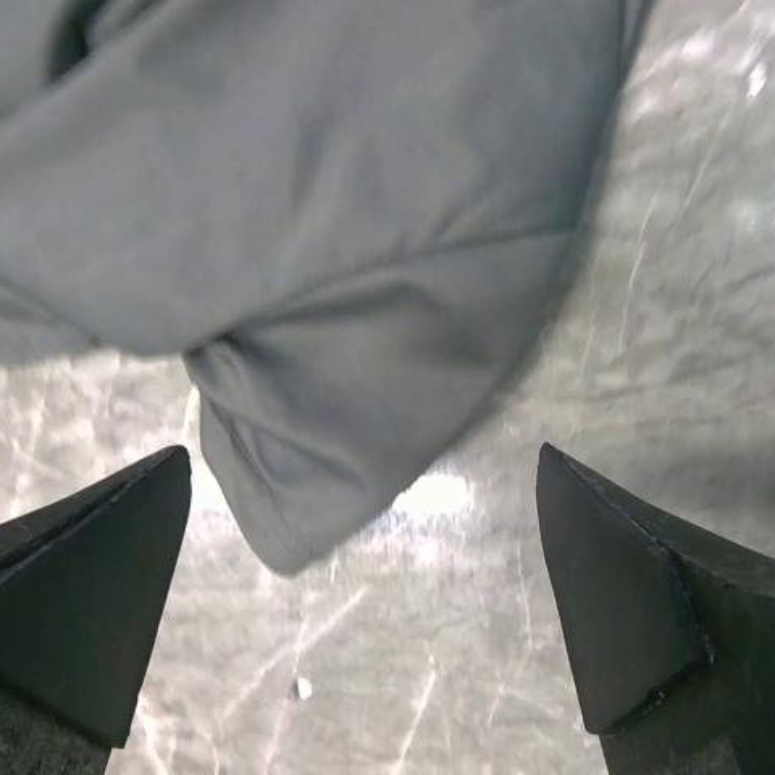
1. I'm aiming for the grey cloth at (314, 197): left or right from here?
left
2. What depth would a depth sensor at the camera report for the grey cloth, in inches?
9.1 in
